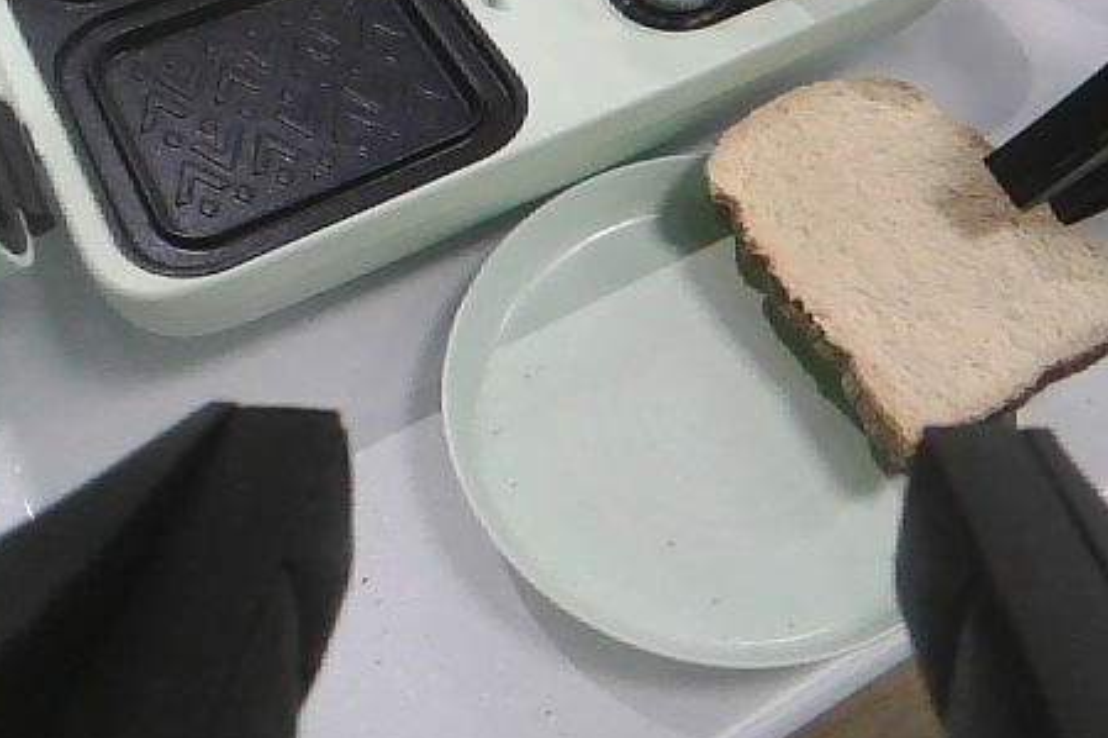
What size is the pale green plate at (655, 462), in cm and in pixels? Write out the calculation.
Physical size ≈ 16.8 cm
Opposite edges: (519, 226), (792, 663)
Size in pixels = √((792 - 519)² + (663 - 226)²) = 515 px
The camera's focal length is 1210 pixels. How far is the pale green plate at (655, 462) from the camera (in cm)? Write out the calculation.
Distance = focal length · physical size / size in pixels = 1210 · 16.8 / 515 = 39.5 cm
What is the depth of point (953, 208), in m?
0.408
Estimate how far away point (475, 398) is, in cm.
39.4
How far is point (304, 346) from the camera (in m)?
0.416
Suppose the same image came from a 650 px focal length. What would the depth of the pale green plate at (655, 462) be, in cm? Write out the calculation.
Distance = focal length · physical size / size in pixels = 650 · 16.8 / 515 = 21.2 cm
